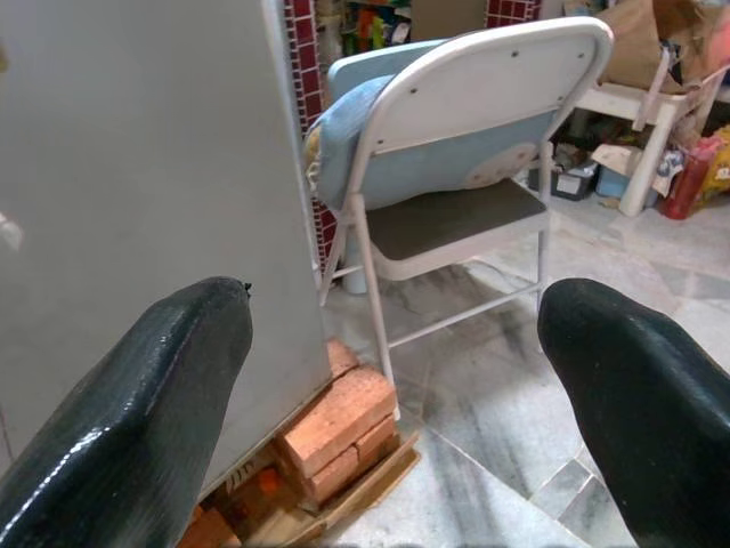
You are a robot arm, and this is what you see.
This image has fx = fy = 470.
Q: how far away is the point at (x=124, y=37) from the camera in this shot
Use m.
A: 0.365 meters
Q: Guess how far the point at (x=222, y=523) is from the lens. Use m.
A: 0.772 meters
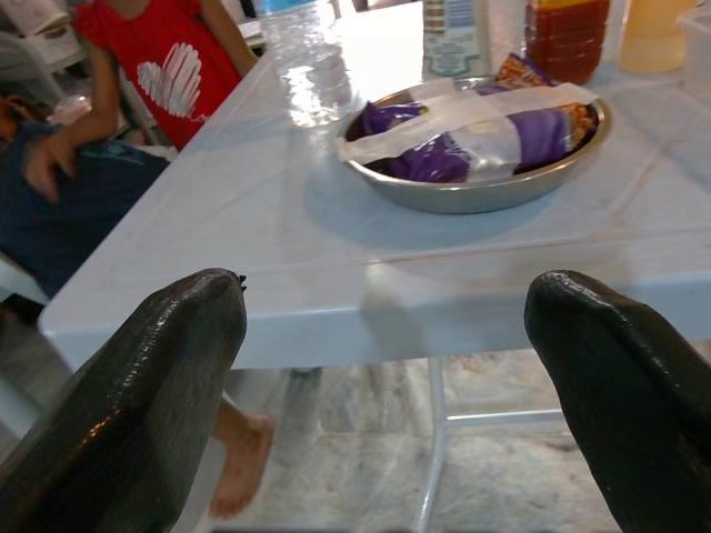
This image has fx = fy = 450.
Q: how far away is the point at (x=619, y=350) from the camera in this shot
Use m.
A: 0.069 meters
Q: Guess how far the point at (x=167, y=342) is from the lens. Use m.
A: 0.067 meters
